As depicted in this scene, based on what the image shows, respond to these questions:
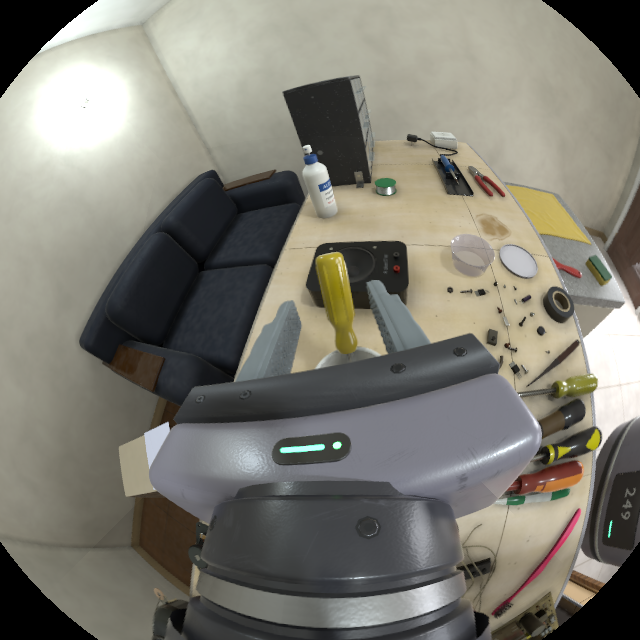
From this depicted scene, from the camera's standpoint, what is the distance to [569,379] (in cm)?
18.1

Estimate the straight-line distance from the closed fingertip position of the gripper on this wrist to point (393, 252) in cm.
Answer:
20.5

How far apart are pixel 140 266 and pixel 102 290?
16.23 inches

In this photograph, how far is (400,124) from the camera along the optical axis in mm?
1295

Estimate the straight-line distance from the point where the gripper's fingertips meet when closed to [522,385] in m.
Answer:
0.28

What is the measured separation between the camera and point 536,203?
539 mm

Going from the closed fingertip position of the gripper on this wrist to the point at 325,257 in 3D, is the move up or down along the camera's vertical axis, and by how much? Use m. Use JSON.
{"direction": "up", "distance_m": 0.037}

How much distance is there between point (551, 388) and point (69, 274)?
191.0 cm

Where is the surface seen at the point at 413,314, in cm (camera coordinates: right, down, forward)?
(13.7, -0.8, 32.5)

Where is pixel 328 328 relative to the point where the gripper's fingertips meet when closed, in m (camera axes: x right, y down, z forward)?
(0.002, 0.025, 0.165)

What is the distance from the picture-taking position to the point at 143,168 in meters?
1.14

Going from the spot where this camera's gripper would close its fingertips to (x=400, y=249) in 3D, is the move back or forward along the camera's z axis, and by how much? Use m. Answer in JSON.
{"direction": "forward", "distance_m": 0.152}

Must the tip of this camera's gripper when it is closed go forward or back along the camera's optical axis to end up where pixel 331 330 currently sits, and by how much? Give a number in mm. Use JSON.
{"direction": "forward", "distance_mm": 162}

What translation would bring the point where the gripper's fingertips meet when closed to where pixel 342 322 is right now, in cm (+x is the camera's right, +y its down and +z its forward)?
(0.9, 1.4, 1.1)

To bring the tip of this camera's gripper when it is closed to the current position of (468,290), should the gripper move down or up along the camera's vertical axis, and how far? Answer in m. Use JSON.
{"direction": "up", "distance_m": 0.034}

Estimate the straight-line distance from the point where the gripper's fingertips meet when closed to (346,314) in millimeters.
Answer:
17

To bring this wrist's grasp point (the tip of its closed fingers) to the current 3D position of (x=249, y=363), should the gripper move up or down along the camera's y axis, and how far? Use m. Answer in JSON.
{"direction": "down", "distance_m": 0.034}

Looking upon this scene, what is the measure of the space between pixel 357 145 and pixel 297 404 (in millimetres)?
610

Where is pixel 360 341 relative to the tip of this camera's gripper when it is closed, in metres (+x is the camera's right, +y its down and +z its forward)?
(0.047, 0.042, 0.141)

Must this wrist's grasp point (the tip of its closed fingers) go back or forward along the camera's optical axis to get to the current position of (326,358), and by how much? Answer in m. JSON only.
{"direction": "forward", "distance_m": 0.036}
